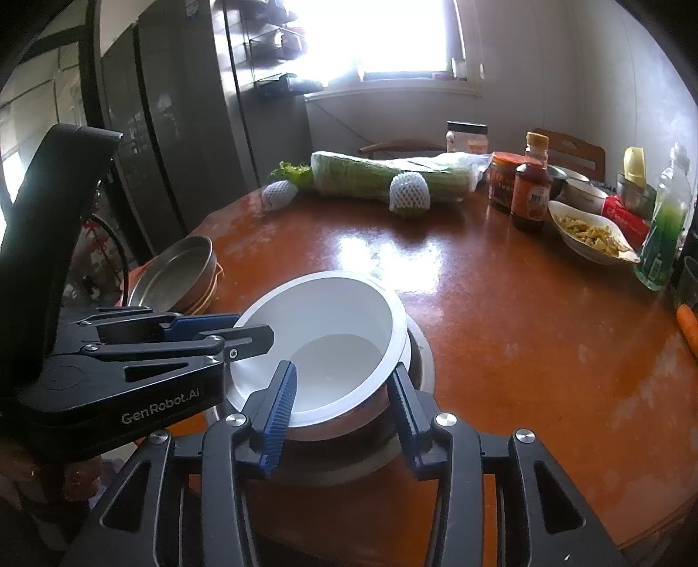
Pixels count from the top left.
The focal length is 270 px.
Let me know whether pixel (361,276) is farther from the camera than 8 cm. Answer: yes
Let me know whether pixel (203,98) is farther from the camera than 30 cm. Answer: yes
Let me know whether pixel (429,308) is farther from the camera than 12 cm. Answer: yes
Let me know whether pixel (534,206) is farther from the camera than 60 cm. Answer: no
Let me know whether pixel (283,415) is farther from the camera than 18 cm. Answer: no
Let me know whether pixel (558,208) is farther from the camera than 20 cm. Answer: yes
